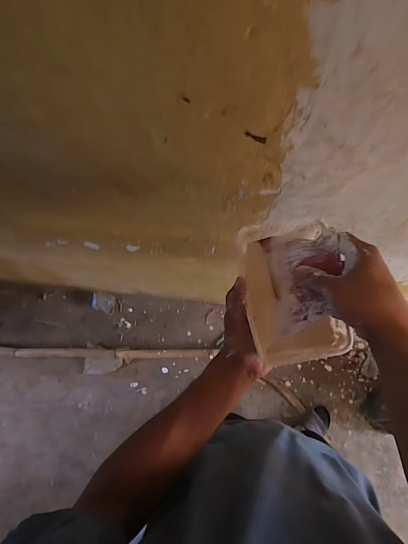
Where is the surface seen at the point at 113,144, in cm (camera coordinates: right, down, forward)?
(-11.0, -14.9, 46.4)

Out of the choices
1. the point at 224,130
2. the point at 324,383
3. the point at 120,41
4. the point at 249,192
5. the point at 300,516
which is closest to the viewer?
the point at 300,516

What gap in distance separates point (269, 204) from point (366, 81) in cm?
24.4

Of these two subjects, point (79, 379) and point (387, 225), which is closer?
point (387, 225)

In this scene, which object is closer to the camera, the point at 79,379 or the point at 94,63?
the point at 94,63

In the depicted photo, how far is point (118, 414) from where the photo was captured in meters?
1.309

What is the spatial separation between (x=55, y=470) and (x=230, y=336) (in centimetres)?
125.1

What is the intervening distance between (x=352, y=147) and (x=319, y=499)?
39.8 centimetres

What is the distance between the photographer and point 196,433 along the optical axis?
371 millimetres

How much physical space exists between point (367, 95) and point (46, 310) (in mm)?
1438

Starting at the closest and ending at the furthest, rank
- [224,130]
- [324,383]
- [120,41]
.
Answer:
[120,41]
[224,130]
[324,383]

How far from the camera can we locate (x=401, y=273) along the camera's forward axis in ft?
2.544

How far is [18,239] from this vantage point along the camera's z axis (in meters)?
0.868

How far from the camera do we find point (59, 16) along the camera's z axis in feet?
1.045

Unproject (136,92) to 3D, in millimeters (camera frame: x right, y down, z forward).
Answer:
(-65, -172, 380)

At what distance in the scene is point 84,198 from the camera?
0.647 meters

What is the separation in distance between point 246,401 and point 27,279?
963 mm

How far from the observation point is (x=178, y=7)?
29.4 cm

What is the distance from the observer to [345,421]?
1.195 metres

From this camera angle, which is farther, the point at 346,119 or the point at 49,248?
the point at 49,248

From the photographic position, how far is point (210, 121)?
401 millimetres

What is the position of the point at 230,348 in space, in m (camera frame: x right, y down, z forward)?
(0.036, 0.103, 0.410)

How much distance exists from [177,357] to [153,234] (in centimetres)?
69.8
